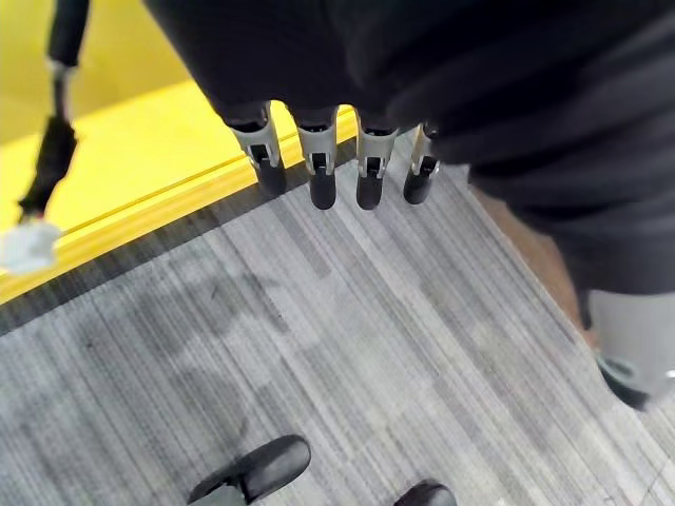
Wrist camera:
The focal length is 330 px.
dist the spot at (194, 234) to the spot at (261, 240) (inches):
5
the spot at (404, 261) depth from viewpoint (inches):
26
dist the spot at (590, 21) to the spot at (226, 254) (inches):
24
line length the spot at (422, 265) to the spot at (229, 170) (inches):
16
